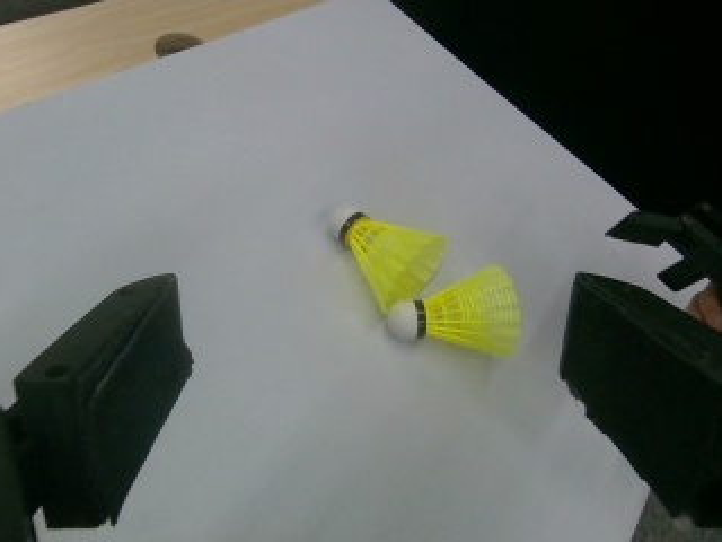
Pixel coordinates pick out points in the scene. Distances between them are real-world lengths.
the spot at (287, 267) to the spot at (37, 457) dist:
28.3 cm
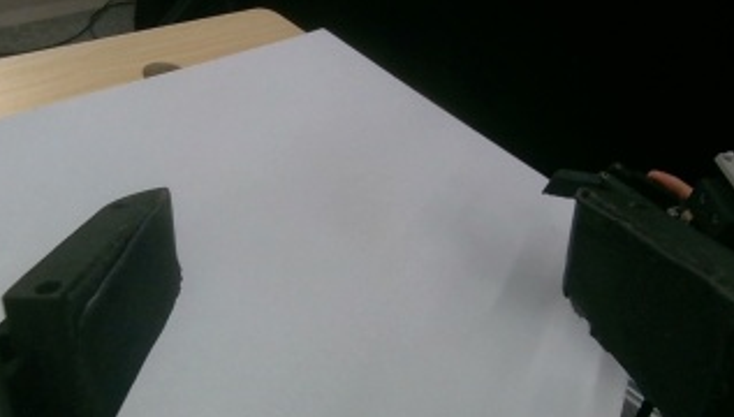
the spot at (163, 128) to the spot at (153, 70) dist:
12.3 cm
